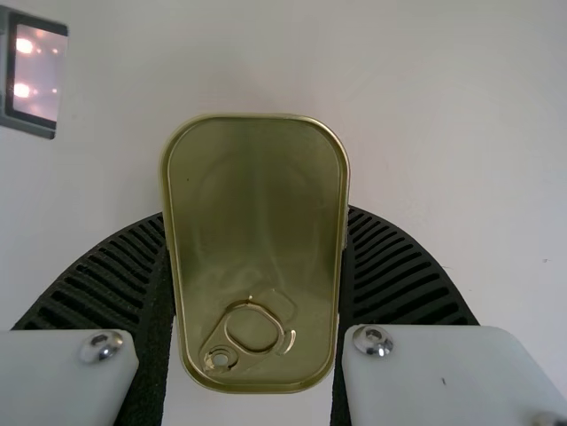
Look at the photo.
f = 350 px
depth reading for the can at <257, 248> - 108 millimeters
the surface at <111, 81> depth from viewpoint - 188 millimeters
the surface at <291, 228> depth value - 106 millimeters
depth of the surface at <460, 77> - 173 millimeters
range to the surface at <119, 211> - 200 millimeters
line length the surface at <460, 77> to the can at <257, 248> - 141 millimeters
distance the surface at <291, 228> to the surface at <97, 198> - 146 millimeters
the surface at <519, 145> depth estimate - 176 millimeters
